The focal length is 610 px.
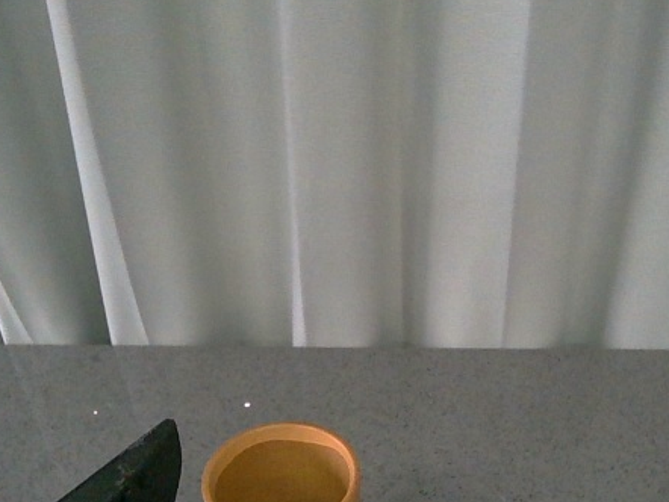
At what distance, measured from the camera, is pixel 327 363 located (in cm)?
61.5

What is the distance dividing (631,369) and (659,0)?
13.26 inches

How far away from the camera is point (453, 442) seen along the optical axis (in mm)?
498

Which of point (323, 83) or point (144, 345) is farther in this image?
point (144, 345)

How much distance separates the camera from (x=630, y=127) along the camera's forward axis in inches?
20.98

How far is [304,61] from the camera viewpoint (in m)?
0.51

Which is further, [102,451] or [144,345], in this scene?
[144,345]

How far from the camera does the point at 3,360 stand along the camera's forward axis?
0.65 metres

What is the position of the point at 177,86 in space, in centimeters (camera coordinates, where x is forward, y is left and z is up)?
(55.4, 13.8, 14.4)

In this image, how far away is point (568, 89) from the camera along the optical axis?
20.10 inches

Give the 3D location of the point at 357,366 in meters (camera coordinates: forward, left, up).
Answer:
(0.608, -0.024, -0.118)

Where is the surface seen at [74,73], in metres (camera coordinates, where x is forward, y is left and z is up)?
(0.514, 0.211, 0.144)

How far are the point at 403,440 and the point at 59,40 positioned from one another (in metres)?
0.43

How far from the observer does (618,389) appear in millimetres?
553

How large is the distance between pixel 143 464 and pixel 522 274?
1.785 feet

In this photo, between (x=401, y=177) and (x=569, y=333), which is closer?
(x=401, y=177)

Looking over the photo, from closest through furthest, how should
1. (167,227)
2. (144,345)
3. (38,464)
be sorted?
(38,464) < (167,227) < (144,345)

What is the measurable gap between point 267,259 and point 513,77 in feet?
0.99

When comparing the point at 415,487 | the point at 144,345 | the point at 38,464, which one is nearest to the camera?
the point at 415,487

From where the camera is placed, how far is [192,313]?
2.130ft

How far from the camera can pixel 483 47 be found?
49.8 centimetres

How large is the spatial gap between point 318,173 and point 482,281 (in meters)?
0.19

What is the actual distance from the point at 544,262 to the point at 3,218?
0.53 metres
